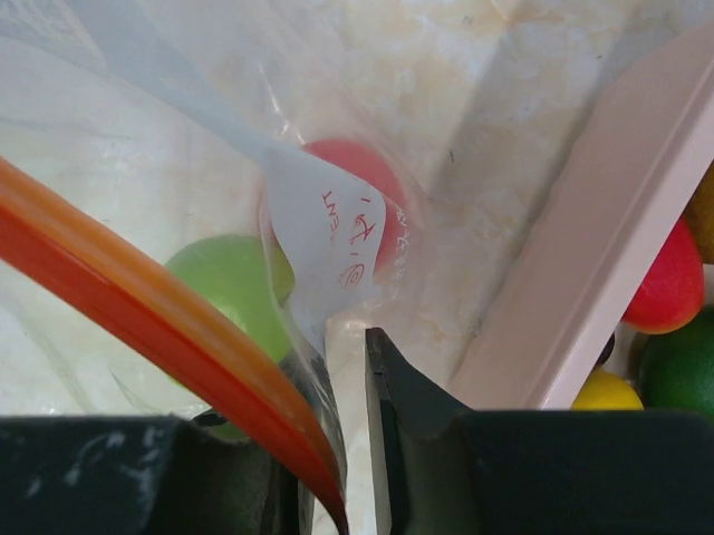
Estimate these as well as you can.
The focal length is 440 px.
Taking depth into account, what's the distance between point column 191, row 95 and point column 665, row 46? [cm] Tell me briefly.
Approximately 26.0cm.
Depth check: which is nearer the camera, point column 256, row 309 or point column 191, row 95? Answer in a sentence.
Pretty sure it's point column 256, row 309.
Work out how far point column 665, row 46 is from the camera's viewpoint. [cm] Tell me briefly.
20.9cm.
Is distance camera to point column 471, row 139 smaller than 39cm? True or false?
true
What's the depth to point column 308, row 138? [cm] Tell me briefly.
Maybe 27.8cm.
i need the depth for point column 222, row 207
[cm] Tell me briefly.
Somewhere near 28.6cm.
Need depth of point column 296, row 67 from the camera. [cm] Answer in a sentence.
The camera is 27.1cm from point column 296, row 67.
